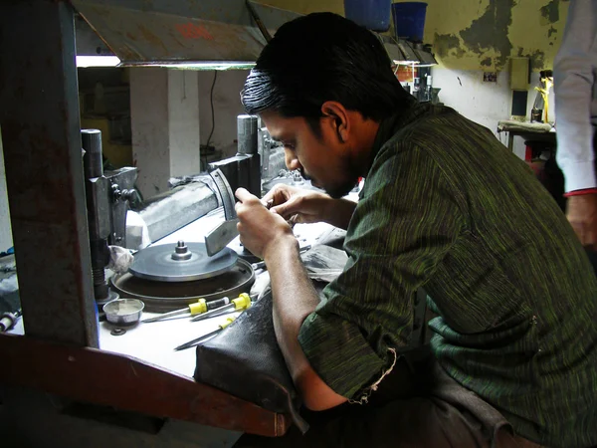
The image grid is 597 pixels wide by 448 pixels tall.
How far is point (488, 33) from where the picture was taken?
17.9 feet

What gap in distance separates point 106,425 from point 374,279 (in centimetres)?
81

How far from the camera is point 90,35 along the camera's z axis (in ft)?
3.98

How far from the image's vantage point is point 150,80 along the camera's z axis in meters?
4.80

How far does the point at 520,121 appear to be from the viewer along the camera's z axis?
17.0 feet

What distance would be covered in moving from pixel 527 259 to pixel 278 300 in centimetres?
51

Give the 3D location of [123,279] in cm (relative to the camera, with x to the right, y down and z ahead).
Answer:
(-53, 17, 172)

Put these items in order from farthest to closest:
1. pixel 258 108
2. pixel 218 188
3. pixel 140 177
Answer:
pixel 140 177 → pixel 218 188 → pixel 258 108

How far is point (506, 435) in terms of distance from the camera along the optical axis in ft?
3.87

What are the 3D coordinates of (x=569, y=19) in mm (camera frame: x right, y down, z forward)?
(1009, -761, 2107)

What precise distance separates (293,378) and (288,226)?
46 cm

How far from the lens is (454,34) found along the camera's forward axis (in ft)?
18.3

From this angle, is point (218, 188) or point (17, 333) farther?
point (218, 188)

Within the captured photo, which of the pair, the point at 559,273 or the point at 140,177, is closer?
the point at 559,273

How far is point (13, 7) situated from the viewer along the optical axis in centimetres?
109

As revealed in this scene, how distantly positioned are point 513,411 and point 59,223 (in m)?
1.02

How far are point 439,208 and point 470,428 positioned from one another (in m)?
0.49

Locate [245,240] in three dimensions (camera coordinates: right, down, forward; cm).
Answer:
(-14, 4, 150)

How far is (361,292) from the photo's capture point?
1.01m

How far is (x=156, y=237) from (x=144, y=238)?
17 cm

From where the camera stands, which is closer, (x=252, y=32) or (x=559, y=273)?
(x=559, y=273)

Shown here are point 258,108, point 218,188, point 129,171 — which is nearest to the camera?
point 258,108

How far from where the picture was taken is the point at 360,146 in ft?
4.22
